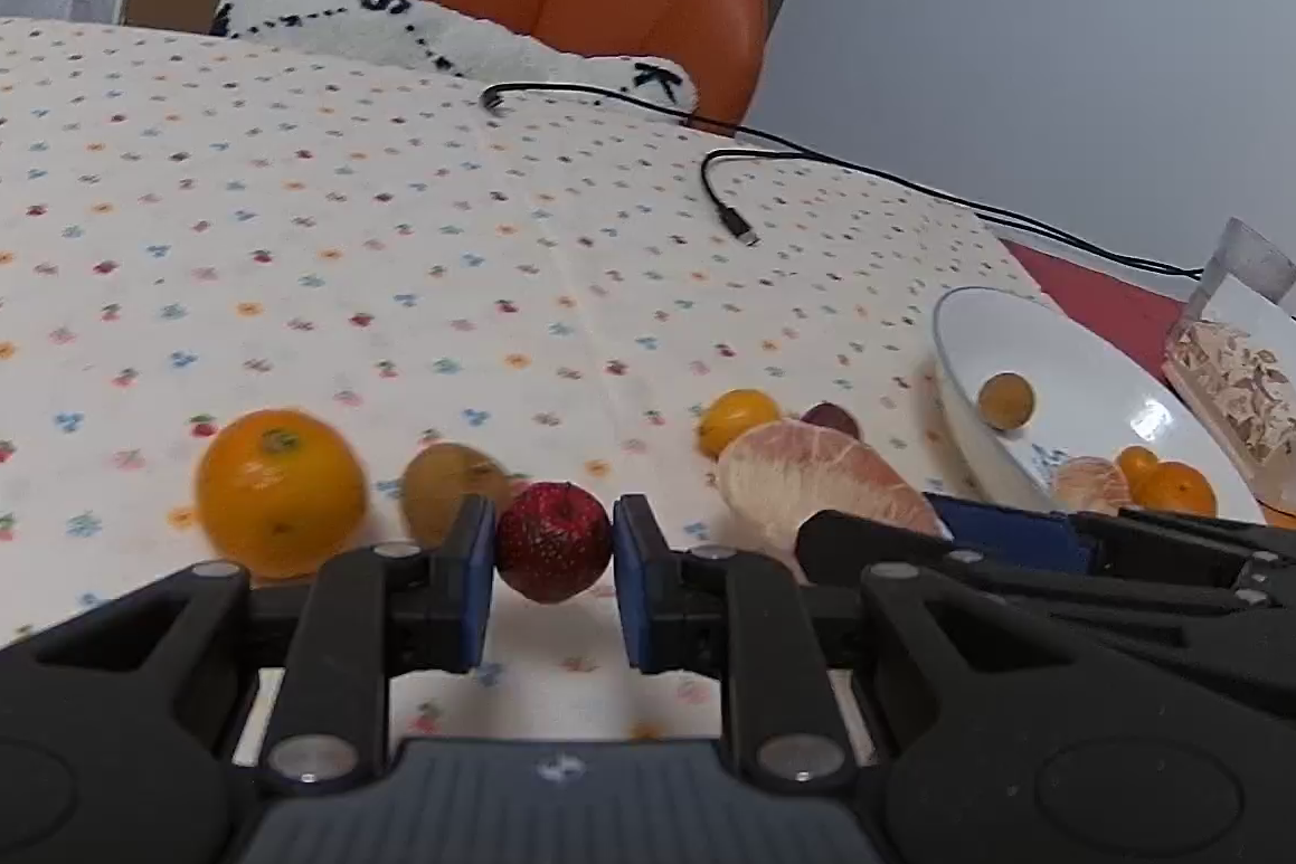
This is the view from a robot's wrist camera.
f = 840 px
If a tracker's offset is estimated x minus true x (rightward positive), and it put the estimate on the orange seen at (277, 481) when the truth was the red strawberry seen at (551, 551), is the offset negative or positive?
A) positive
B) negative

B

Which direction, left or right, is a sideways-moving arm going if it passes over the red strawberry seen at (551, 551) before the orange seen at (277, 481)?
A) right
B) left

B

